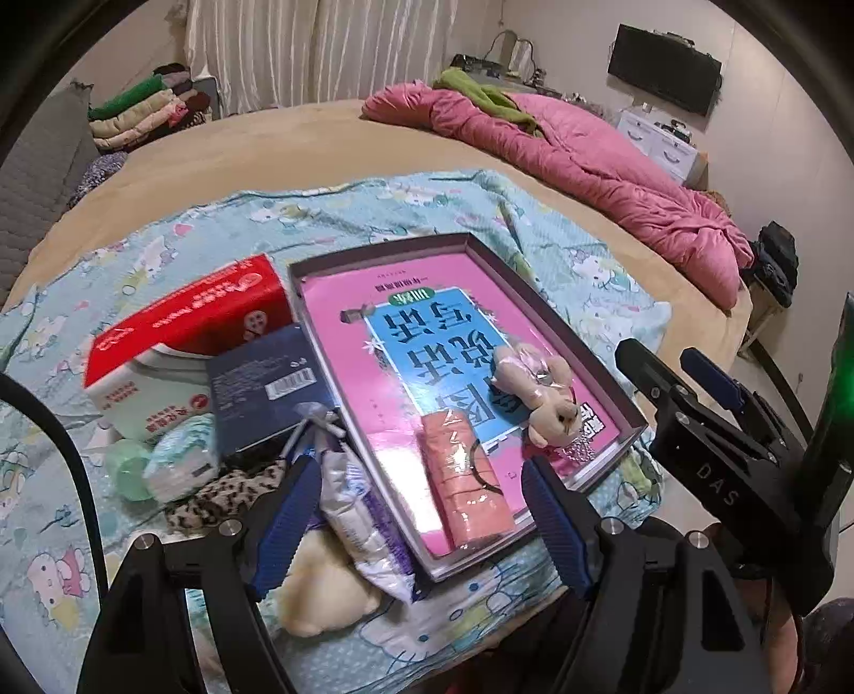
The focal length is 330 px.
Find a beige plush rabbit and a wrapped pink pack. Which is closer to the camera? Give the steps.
Beige plush rabbit: pixel (538, 389), depth ≈ 24.6 cm
Wrapped pink pack: pixel (465, 481), depth ≈ 20.2 cm
Comparison: 20.2 < 24.6
Answer: wrapped pink pack
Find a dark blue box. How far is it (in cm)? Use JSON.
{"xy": [267, 385], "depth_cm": 18.1}
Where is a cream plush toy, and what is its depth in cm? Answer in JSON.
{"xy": [321, 592], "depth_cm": 13.6}
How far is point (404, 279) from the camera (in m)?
0.344
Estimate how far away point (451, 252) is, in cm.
38.6
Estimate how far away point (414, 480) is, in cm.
21.9
